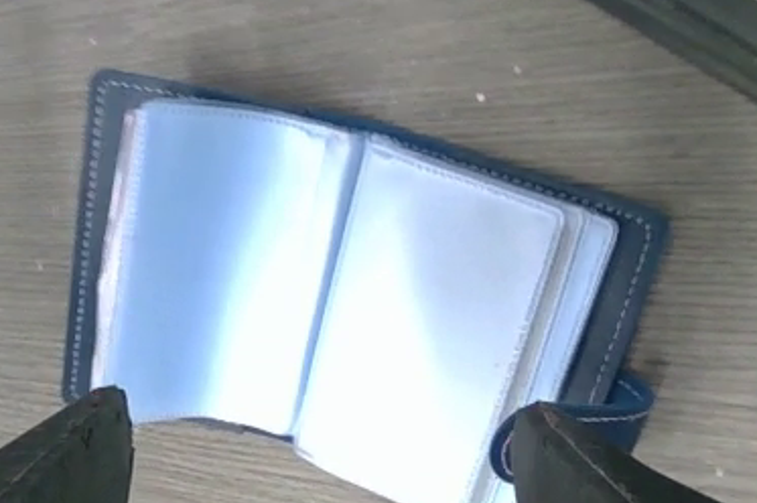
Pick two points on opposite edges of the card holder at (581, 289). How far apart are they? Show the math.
Actual span ≈ 14.9 cm
Edges: (78, 223), (632, 395)
Span in the image = sqrt((632 - 78)^2 + (395 - 223)^2) = 580 px
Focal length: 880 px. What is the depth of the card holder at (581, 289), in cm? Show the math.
Depth = focal length * actual span / span in the image = 880 * 14.9 / 580 = 22.6 cm
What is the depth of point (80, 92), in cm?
29.6
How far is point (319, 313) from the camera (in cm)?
25.1
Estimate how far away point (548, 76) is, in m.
0.22
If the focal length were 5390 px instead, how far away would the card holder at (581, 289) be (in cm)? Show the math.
Depth = focal length * actual span / span in the image = 5390 * 14.9 / 580 = 138.5 cm
